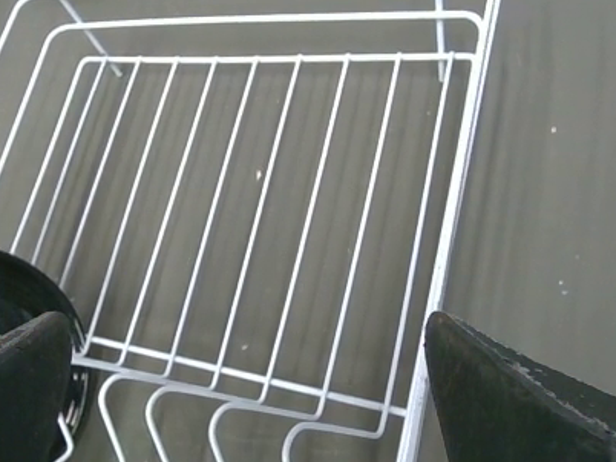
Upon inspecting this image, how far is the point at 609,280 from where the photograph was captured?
299mm

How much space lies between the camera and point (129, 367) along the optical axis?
35.6cm

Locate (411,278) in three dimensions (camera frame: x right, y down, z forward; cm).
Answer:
(5.4, 2.5, 32.4)

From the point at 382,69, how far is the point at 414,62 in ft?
0.064

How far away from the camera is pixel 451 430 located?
132mm

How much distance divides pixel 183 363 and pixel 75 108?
220mm

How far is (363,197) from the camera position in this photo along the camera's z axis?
35.0 cm

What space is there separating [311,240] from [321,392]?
0.086 meters

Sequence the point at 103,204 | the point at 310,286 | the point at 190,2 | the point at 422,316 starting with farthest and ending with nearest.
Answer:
the point at 190,2 → the point at 103,204 → the point at 310,286 → the point at 422,316

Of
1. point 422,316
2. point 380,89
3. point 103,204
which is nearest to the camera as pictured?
point 422,316

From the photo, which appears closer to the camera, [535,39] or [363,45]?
[535,39]

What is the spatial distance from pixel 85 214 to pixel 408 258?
0.728 ft

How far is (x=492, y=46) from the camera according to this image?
35.8 centimetres

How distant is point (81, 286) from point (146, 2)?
22.5 centimetres

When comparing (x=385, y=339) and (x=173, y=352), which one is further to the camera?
(x=173, y=352)

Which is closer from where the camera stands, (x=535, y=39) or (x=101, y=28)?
(x=535, y=39)

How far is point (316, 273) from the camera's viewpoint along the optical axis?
0.343 meters

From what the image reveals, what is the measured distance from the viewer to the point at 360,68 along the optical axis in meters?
0.380

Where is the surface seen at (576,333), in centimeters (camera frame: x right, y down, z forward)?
(12.8, 4.9, 29.5)

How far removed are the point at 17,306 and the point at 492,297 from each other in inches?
9.89

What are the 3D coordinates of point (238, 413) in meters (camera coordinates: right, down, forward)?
(-0.039, 0.101, 0.329)

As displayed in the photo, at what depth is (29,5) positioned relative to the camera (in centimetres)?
49.7

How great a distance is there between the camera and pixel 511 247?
0.317m
